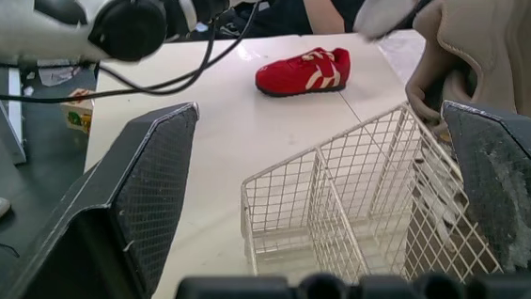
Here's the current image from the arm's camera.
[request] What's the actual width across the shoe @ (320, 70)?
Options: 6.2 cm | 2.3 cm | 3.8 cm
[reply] 6.2 cm
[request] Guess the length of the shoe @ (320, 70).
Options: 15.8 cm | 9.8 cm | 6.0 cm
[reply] 15.8 cm
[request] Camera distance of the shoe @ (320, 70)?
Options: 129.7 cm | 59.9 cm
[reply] 59.9 cm
